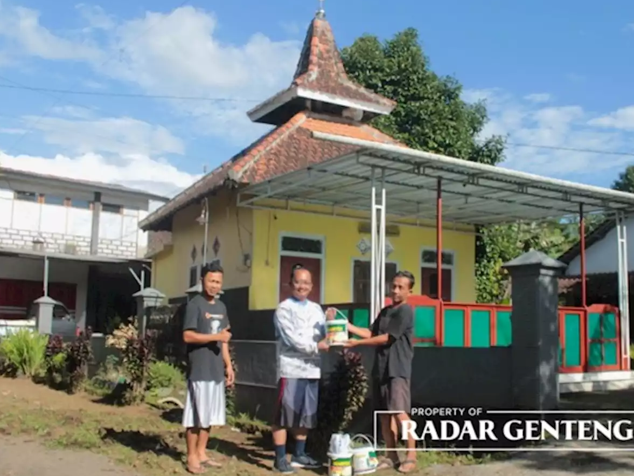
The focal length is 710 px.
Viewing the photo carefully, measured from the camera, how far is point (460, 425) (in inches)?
285

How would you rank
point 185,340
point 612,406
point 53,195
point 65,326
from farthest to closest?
point 53,195 > point 65,326 > point 612,406 > point 185,340

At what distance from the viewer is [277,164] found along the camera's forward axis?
13703mm

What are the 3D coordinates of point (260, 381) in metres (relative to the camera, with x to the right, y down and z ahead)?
(-0.78, 2.00, 9.98)

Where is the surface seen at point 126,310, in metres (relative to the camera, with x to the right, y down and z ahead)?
(-7.41, 2.83, 27.97)

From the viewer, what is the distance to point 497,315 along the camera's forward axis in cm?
1134

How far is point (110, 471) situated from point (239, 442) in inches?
79.6

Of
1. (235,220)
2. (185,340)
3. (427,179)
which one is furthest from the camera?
(235,220)

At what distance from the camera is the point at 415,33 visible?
23.5 m

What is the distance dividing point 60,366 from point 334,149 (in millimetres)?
6738

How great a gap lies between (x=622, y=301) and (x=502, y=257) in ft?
20.5

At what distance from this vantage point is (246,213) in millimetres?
13700

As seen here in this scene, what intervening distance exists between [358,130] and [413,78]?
677 cm

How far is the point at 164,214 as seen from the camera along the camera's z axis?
16662mm

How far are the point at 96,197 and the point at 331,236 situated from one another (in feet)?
50.7

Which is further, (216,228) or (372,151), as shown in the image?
(216,228)

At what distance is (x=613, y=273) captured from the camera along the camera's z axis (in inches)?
749

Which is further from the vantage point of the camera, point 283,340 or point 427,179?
point 427,179

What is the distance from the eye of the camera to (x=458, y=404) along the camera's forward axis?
771 cm

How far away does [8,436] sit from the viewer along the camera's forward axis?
309 inches

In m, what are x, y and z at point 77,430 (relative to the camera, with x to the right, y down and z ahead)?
(-2.67, 2.16, 8.03)

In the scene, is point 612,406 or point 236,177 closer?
point 612,406

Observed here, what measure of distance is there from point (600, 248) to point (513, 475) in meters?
16.2
